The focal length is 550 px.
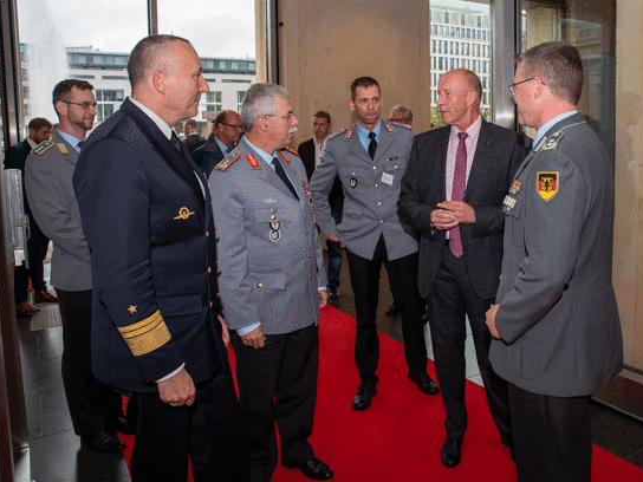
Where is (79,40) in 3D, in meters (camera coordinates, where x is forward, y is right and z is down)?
(6.36, -2.78, -2.30)

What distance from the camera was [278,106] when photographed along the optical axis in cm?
218

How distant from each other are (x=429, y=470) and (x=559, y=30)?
2503 mm

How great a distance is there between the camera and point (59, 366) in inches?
151

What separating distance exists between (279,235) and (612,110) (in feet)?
6.50

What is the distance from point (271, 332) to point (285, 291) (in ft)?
0.57

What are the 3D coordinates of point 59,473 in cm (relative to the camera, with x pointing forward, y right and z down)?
(252, -119, 106)

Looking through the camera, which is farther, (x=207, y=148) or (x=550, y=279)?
(x=207, y=148)

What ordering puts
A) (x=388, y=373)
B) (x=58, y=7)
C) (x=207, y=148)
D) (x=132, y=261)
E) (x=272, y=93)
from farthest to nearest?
(x=58, y=7)
(x=207, y=148)
(x=388, y=373)
(x=272, y=93)
(x=132, y=261)

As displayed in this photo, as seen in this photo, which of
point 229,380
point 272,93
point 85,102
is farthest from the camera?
point 85,102

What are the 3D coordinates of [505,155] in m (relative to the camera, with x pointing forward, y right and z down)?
(2.34, 0.79, -0.37)

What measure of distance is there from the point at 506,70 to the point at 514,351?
216 centimetres

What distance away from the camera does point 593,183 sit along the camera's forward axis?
148 cm

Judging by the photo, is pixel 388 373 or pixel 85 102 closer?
pixel 85 102

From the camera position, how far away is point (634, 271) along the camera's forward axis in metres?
2.89

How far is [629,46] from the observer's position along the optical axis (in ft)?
9.13

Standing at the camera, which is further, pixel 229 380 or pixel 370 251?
pixel 370 251

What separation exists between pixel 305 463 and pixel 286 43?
6044mm

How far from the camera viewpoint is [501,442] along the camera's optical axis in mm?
2556

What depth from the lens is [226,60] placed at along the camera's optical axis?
7097 millimetres

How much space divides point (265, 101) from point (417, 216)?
0.86 metres

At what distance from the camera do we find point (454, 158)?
8.15ft

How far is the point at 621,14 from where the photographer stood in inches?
110
